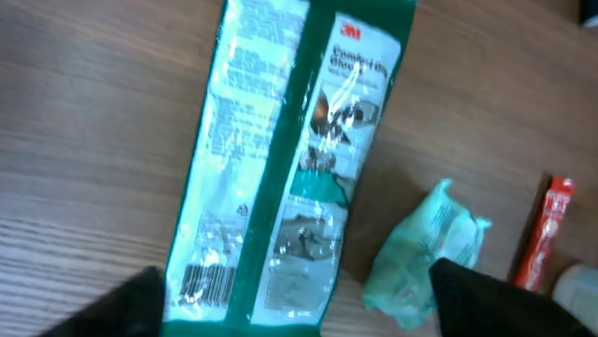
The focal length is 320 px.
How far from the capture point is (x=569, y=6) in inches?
11.32

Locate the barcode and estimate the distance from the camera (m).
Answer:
(207, 281), 0.228 m

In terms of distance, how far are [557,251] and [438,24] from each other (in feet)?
0.908

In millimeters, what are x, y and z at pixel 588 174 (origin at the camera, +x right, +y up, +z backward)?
(304, -7, -330)

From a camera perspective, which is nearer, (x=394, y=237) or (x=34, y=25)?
(x=34, y=25)

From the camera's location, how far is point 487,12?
0.876 feet

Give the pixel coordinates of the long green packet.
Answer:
(282,159)

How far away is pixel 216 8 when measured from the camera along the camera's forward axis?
21.4 centimetres

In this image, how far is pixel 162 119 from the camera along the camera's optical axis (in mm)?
218

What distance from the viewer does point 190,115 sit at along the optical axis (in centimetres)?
22.2

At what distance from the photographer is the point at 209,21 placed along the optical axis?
0.704 feet

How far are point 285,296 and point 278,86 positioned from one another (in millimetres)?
159

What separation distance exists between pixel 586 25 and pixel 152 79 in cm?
38.0

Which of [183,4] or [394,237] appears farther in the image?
[394,237]

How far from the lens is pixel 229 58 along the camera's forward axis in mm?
207

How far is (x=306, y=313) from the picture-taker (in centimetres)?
26.0

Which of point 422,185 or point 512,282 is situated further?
point 512,282

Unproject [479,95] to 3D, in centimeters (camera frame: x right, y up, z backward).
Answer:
(15.9, 6.4, -27.9)

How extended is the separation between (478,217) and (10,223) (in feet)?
1.211
